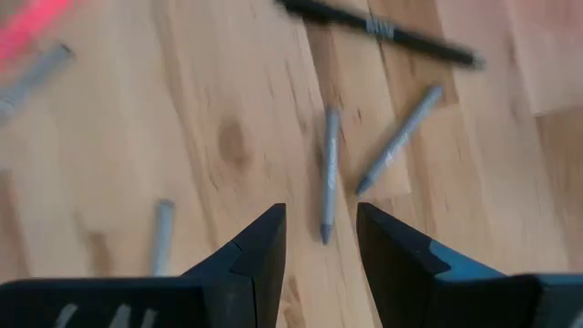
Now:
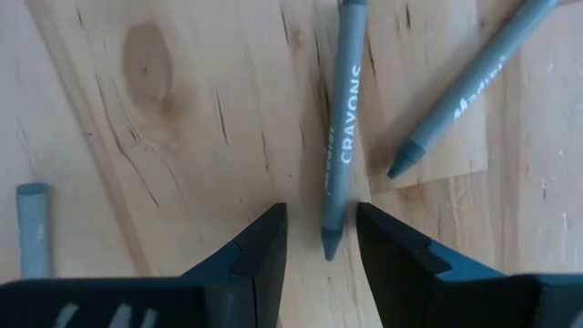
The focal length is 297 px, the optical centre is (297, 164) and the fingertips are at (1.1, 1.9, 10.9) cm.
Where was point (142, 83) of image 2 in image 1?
[227, 149]
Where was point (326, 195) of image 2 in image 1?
[322, 205]
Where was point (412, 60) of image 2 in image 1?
[363, 135]
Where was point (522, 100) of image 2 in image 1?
[424, 155]
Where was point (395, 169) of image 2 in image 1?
[359, 190]
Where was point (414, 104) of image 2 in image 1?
[366, 157]
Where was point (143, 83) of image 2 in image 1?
[227, 149]
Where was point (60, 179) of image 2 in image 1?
[178, 199]
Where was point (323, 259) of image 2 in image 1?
[322, 243]
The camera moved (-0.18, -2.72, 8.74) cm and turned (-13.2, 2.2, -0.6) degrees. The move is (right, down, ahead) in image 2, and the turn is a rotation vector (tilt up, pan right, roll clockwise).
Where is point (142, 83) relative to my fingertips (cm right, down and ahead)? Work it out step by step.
Same point in image 1: (227, 149)
Lens distortion: small
Corrected for the turn = (227, 149) rotated by (13.2, -2.2, 0.6) degrees = (212, 77)
Parallax in x = 212 - 142 = 70 px
Pixels from centre = 212 - 297 = -85 px
Depth = (focal length × move right - pixels from centre × move ahead) / parallax = (297 × (-0.18) - (-85) × 8.74) / 70 = (-53.46 - (-742.9)) / 70 = 689.44 / 70 = 9.8 cm
Right of the camera = (x - centre x) × depth / focal length = (142 - 297) × 9.8 / 297 = -5.1 cm
Down from the camera = (y - centre y) × depth / focal length = (83 - 164) × 9.8 / 297 = -2.7 cm
From the fingertips = (right, down, depth) - fingertips = (-5.1, -2.7, 9.8) - (1.1, 1.9, 10.9) = (-6.2, -4.6, -1.1) cm
Between the fingers? no
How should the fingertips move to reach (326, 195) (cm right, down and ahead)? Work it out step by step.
Same point in image 1: (322, 205)
Lens distortion: small
Corrected for the turn = (322, 205) rotated by (13.2, -2.2, 0.6) degrees = (310, 136)
Parallax in y = 136 - 195 = -59 px
Pixels from centre = 136 - 164 = -28 px
Depth = (focal length × move down - pixels from centre × move ahead) / parallax = (297 × (-2.72) - (-28) × 8.74) / (-59) = (-807.84 - (-244.72)) / (-59) = -563.12 / (-59) = 9.5 cm
Right of the camera = (x - centre x) × depth / focal length = (326 - 297) × 9.5 / 297 = 0.9 cm
Down from the camera = (y - centre y) × depth / focal length = (195 - 164) × 9.5 / 297 = 1.0 cm
From the fingertips = (right, down, depth) - fingertips = (0.9, 1.0, 9.5) - (1.1, 1.9, 10.9) = (-0.2, -0.9, -1.4) cm
Between the fingers? maybe
